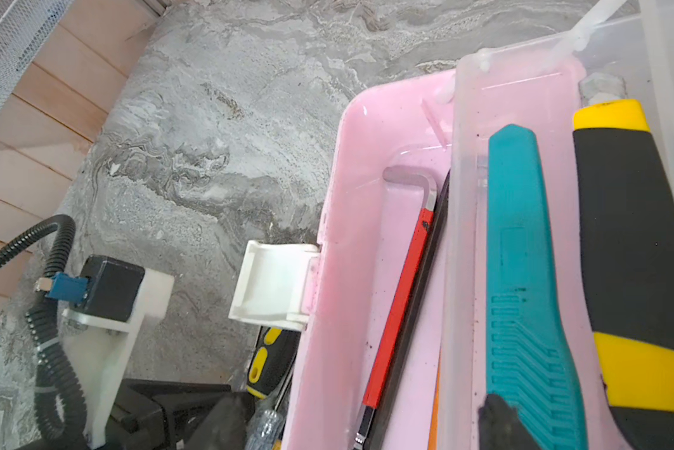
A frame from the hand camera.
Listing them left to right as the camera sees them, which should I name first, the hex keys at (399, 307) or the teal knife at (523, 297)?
the hex keys
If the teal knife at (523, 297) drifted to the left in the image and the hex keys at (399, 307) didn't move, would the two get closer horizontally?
yes
